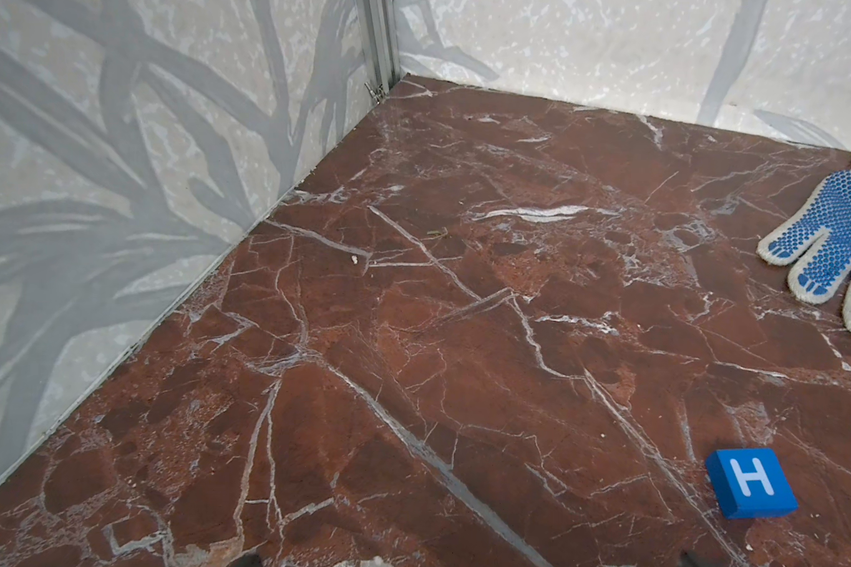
### With the gripper fingers opening to 0.78 in, is the blue cube at (753, 491) too wide to fit between them? Yes or no?
yes

### Camera stays still; the blue cube at (753, 491) moves. Right or left to be horizontally centred?
left

